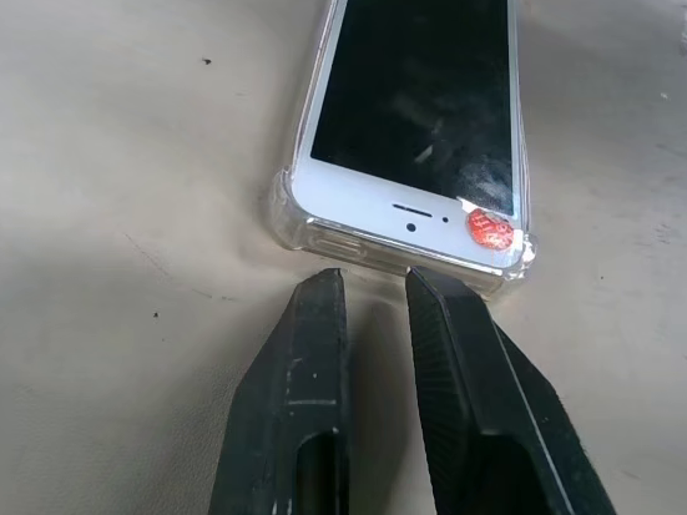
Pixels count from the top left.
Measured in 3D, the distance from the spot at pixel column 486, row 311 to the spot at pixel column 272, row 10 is 4 inches.
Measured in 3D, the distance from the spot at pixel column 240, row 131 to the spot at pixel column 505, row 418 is 3 inches.
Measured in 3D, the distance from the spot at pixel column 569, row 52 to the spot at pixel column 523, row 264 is 4 inches.
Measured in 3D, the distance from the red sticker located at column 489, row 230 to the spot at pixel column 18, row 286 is 4 inches.
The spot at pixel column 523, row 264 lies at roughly 4 inches from the camera.
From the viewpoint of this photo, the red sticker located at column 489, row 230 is 4 inches away.
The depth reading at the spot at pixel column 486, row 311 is 3 inches.
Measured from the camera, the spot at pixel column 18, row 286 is 3 inches away.
